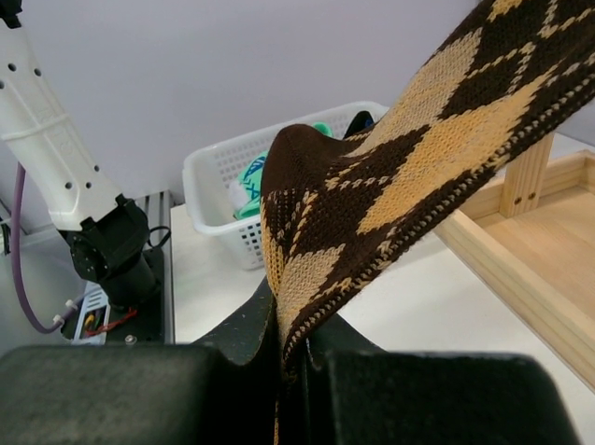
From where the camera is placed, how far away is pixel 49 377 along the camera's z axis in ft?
0.105

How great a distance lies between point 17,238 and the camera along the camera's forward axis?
1.256 feet

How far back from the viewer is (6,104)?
31.9 cm

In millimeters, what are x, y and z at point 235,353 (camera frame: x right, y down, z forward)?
(-11, 24, 67)

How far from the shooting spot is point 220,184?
0.641 metres

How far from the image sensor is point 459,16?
747mm

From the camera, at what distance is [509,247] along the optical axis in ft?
1.464

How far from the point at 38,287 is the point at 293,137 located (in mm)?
615

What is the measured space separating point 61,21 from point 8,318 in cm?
46.0

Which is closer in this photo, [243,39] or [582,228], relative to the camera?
[582,228]

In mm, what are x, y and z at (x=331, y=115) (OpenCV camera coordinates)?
(60, -192, 656)

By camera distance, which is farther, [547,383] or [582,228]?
[582,228]

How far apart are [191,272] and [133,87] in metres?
0.361

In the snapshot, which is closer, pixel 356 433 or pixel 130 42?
pixel 356 433

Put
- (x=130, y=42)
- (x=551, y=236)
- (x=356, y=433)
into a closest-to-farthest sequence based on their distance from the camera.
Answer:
(x=356, y=433), (x=551, y=236), (x=130, y=42)

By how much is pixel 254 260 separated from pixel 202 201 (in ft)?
0.359

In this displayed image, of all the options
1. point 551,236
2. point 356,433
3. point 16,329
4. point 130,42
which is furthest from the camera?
point 130,42

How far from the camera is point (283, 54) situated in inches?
27.16

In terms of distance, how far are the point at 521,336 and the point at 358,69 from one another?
58.5 cm

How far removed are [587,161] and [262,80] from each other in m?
0.540

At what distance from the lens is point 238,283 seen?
1.625 feet

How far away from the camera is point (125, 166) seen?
0.712m

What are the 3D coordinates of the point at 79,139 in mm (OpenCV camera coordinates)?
(-227, -87, 379)
